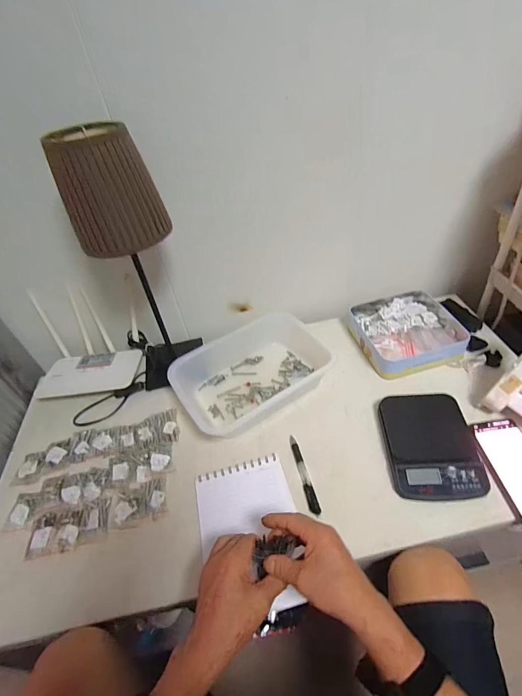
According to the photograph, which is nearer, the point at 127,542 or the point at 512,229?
the point at 127,542

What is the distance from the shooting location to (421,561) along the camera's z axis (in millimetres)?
434

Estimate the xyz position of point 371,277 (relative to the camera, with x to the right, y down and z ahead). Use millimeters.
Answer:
(259, -166, 823)

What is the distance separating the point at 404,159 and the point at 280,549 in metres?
0.737

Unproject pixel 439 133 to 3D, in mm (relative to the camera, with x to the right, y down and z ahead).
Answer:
(346, -415, 676)

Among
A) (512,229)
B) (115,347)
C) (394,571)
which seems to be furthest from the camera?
(115,347)

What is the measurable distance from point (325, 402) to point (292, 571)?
0.325 m

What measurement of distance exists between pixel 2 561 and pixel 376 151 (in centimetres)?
94.8

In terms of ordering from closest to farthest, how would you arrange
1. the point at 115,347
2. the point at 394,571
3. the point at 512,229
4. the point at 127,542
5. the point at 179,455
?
the point at 394,571 → the point at 127,542 → the point at 179,455 → the point at 512,229 → the point at 115,347

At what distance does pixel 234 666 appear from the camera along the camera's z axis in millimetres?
711

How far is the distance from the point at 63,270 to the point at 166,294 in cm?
19.9

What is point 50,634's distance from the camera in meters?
0.460

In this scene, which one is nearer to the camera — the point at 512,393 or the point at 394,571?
the point at 394,571

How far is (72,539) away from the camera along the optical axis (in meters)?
0.523

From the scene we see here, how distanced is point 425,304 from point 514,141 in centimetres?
33.4

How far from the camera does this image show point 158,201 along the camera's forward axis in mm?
539

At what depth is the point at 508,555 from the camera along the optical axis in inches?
31.26

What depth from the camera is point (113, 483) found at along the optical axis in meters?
0.576

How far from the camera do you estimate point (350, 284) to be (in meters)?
0.827

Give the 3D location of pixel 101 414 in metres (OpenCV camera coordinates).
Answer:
(-0.306, 0.129, 0.690)

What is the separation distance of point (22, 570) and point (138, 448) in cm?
22.0

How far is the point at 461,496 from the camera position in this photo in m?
0.506

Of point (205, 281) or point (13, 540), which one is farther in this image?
point (205, 281)
